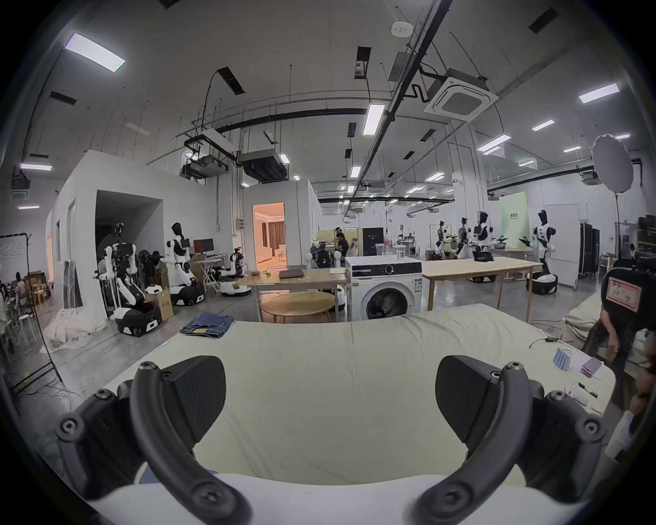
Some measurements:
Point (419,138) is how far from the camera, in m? 6.448
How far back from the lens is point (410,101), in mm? 4060
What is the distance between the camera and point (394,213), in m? 7.754
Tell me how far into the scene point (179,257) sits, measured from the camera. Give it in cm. 291.8
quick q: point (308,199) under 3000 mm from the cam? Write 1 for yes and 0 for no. 0
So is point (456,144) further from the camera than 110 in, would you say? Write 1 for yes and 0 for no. 1
